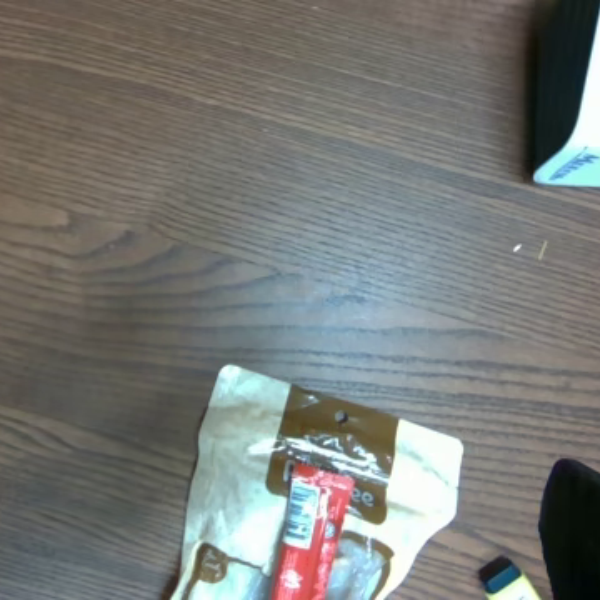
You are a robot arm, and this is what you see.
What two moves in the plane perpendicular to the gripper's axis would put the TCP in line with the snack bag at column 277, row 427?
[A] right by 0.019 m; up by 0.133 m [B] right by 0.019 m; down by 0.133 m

B

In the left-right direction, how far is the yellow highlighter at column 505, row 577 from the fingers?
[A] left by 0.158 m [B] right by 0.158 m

B

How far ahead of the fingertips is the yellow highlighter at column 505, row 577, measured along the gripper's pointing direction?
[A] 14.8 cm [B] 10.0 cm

A

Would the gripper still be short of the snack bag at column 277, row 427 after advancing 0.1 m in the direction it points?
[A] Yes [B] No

A

